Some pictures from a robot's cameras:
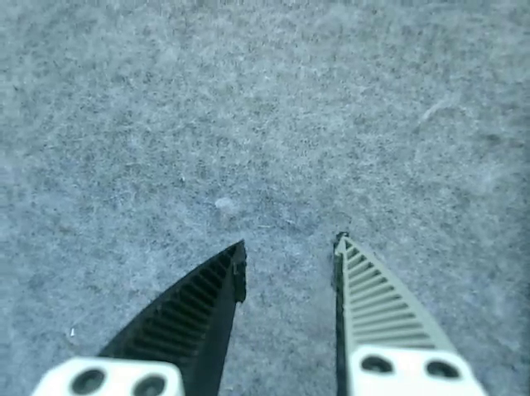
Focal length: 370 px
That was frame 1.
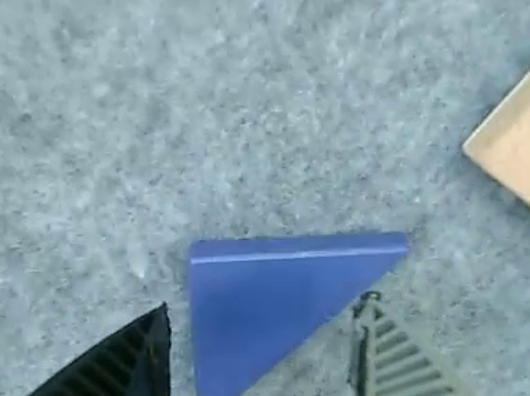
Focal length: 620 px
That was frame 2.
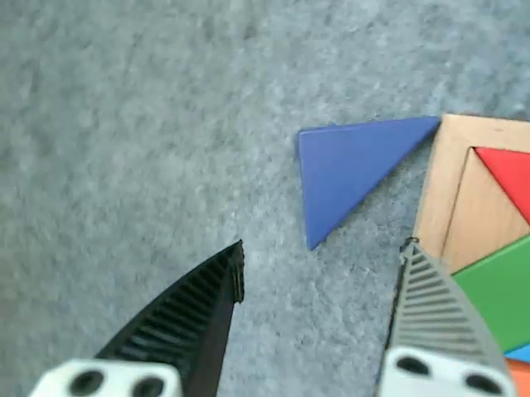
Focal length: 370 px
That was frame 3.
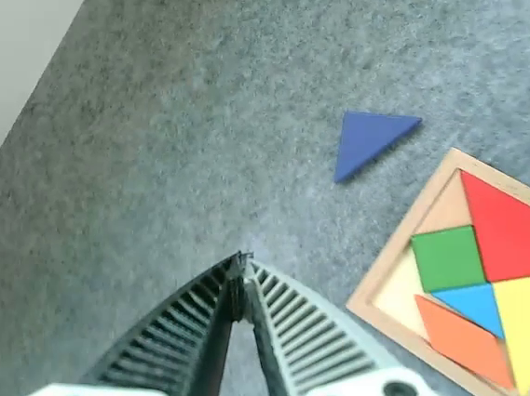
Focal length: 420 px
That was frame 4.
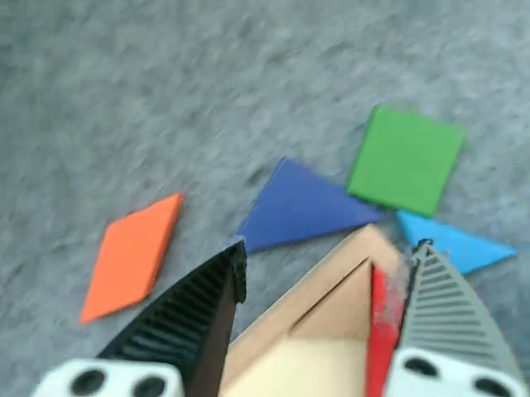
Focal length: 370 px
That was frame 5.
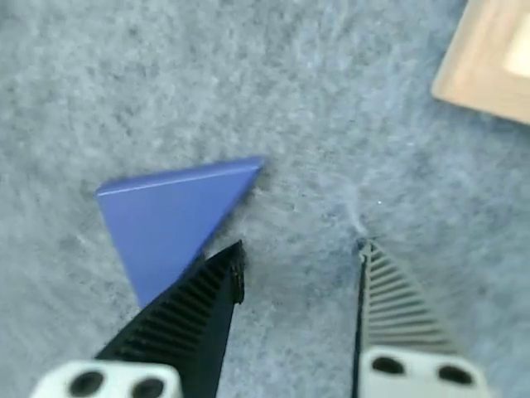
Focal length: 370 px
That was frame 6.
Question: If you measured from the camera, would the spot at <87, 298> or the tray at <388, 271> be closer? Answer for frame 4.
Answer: The tray at <388, 271>.

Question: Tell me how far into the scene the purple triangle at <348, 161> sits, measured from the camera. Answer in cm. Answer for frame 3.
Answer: About 13.3 cm.

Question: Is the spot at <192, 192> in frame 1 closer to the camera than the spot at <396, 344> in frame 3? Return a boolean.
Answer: False

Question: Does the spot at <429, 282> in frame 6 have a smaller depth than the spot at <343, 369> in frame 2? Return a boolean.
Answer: True

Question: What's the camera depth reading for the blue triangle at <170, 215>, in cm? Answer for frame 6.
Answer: About 10.6 cm.

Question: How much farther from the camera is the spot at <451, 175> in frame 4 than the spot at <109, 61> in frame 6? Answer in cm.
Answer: 15.4 cm.

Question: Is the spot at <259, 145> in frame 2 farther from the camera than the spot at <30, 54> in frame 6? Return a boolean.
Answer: True

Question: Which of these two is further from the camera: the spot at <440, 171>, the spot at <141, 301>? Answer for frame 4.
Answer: The spot at <141, 301>.

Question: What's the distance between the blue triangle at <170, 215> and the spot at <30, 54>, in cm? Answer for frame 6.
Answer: About 5.4 cm.

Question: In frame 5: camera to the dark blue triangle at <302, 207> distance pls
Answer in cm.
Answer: About 14.9 cm.

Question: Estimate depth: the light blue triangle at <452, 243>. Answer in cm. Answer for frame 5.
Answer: About 14.8 cm.

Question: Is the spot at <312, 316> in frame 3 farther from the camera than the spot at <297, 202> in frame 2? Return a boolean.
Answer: True

